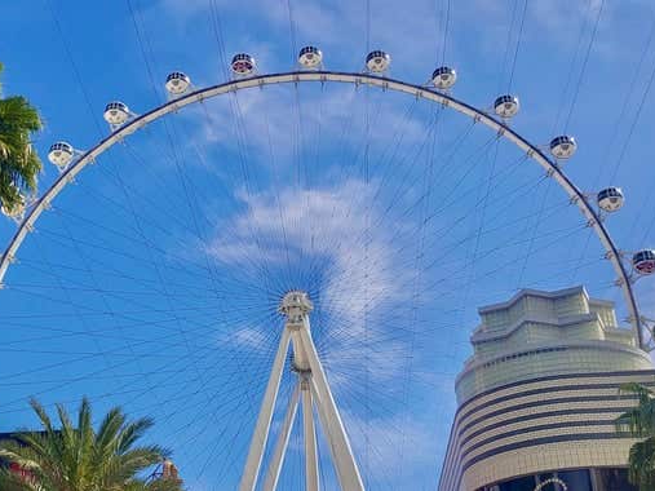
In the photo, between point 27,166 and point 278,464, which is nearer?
point 27,166

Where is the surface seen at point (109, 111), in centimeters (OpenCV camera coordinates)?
(-1262, -772, 5478)

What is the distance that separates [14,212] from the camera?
29.2 m

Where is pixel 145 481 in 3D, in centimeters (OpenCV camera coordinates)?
(-671, 867, 3493)

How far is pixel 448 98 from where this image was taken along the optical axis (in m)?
57.2

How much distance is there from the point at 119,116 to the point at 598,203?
2910cm

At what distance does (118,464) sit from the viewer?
33290 mm

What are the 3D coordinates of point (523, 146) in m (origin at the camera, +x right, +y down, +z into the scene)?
(11.88, -5.99, 58.14)

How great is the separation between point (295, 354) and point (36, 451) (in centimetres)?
2053

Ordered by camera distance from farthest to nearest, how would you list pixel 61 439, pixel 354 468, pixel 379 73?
pixel 379 73 > pixel 354 468 > pixel 61 439

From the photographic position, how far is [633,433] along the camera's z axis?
127 feet

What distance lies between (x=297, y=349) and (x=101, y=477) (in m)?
20.1

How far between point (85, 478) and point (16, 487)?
2487 mm

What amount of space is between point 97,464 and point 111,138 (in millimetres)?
25977

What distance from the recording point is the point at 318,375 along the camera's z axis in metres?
48.4

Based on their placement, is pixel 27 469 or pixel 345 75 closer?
pixel 27 469

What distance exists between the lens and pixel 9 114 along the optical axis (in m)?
27.7

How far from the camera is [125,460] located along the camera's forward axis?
33.6m

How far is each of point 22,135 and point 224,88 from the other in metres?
29.1

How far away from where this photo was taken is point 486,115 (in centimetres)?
5777

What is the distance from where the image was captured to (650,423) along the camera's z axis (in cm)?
3595

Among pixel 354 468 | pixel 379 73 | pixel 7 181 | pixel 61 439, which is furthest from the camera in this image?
pixel 379 73
